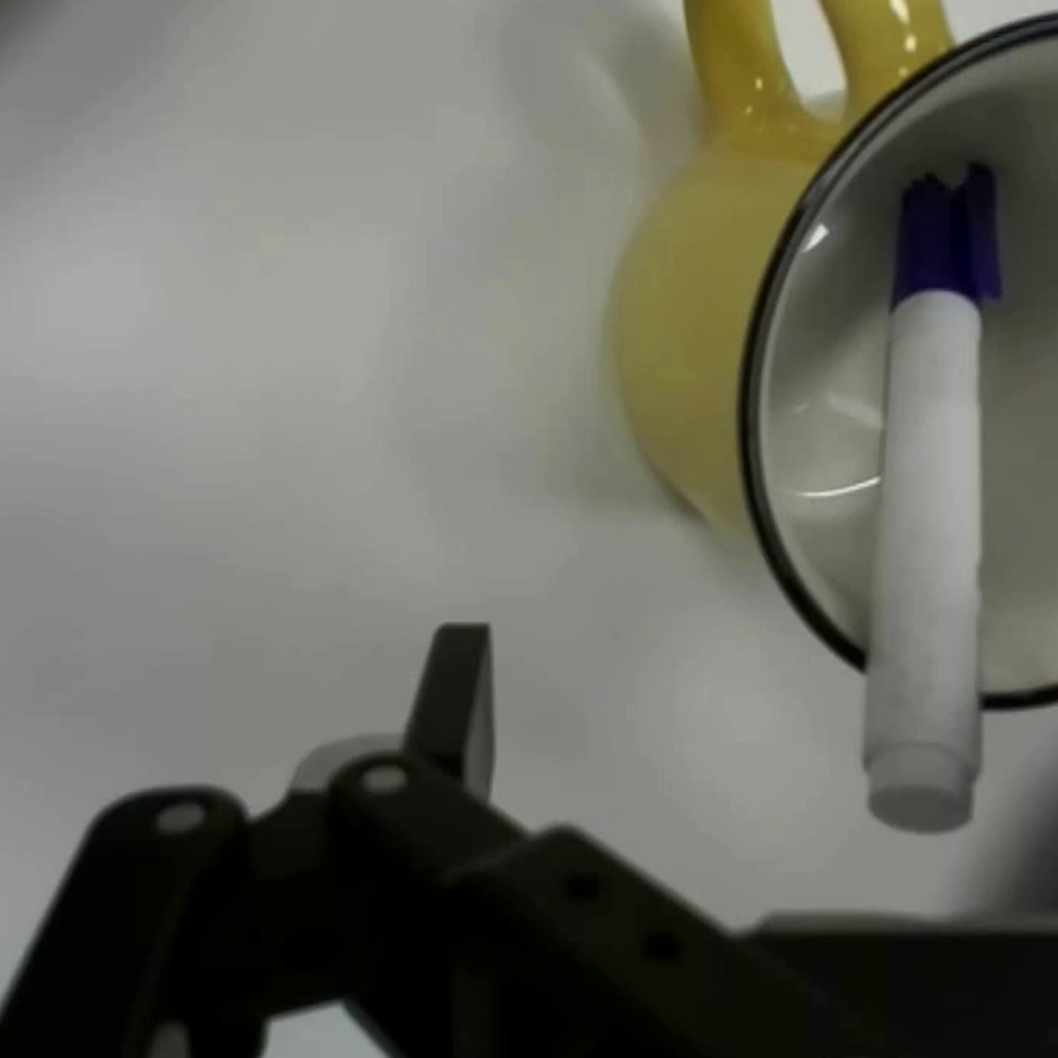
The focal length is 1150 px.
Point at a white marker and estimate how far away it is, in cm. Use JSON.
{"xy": [927, 512], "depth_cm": 16.4}
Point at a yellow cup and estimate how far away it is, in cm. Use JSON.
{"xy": [687, 324], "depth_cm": 21.5}
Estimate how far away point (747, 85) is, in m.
0.210
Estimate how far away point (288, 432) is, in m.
0.222
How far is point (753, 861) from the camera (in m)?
0.277
